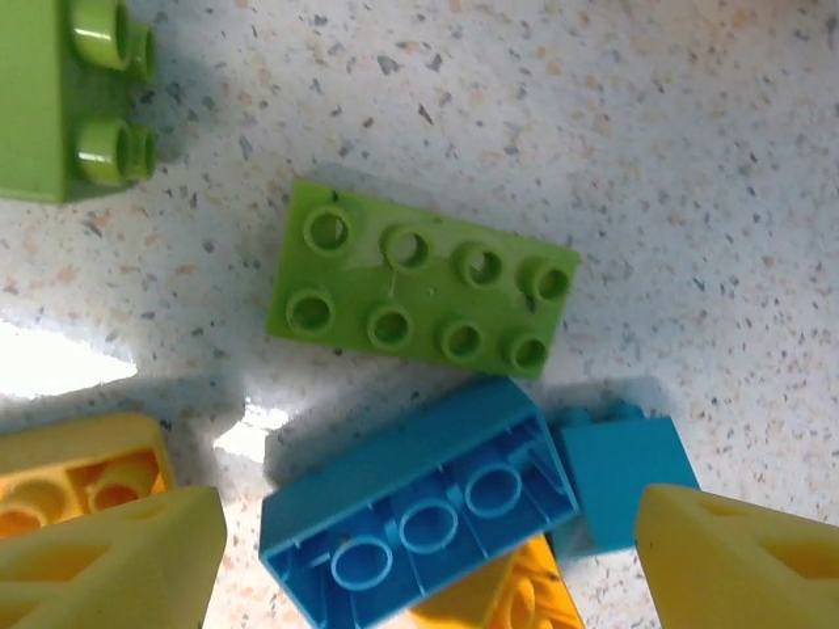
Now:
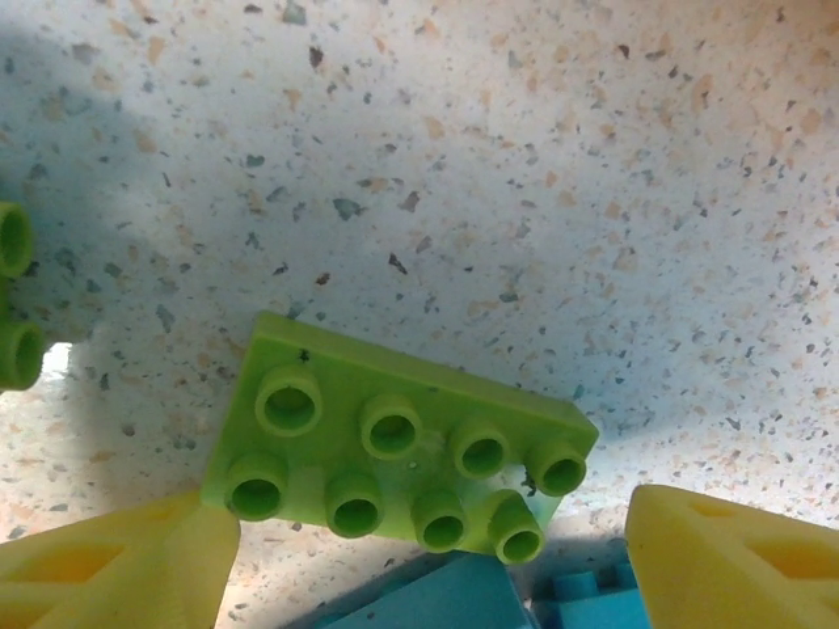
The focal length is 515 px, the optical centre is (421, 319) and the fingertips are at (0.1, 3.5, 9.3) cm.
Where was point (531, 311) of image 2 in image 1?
[529, 164]
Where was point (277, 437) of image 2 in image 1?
[321, 257]
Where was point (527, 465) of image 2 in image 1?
[528, 289]
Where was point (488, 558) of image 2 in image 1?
[503, 379]
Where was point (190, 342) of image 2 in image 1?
[263, 170]
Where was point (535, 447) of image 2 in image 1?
[531, 269]
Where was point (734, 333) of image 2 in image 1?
[693, 198]
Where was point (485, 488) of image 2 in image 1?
[495, 308]
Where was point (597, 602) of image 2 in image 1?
[592, 428]
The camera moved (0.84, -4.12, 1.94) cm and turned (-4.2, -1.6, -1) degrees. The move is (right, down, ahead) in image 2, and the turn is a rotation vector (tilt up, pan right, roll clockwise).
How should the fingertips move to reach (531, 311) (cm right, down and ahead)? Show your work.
Same point in image 1: (529, 164)
Lens distortion: small
Corrected for the turn = (529, 164) rotated by (4.2, 1.6, 1) degrees = (550, 123)
Disparity in y = 123 - 311 = -188 px
Pixels from centre = 123 - 319 = -196 px
Depth = (focal length * move down - pixels from centre * move ahead) / disparity = (515 * (-4.12) - (-196) * 1.94) / (-188) = (-2121.8 - (-380.24)) / (-188) = -1741.56 / (-188) = 9.3 cm
Right of the camera = (x - centre x) * depth / focal length = (531 - 421) * 9.3 / 515 = 2.0 cm
Down from the camera = (y - centre y) * depth / focal length = (311 - 319) * 9.3 / 515 = -0.1 cm
Offset = (right, down, depth) - fingertips = (2.0, -0.1, 9.3) - (0.1, 3.5, 9.3) = (1.9, -3.6, 0.0) cm
Between the fingers? no
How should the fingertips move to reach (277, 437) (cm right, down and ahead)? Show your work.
Same point in image 1: (321, 257)
Lens distortion: small
Corrected for the turn = (321, 257) rotated by (4.2, 1.6, 1) degrees = (336, 217)
Disparity in y = 217 - 437 = -220 px
Pixels from centre = 217 - 319 = -102 px
Depth = (focal length * move down - pixels from centre * move ahead) / disparity = (515 * (-4.12) - (-102) * 1.94) / (-220) = (-2121.8 - (-197.88)) / (-220) = -1923.92 / (-220) = 8.7 cm
Right of the camera = (x - centre x) * depth / focal length = (277 - 421) * 8.7 / 515 = -2.4 cm
Down from the camera = (y - centre y) * depth / focal length = (437 - 319) * 8.7 / 515 = 2.0 cm
Offset = (right, down, depth) - fingertips = (-2.4, 2.0, 8.7) - (0.1, 3.5, 9.3) = (-2.5, -1.5, -0.6) cm
Between the fingers? maybe
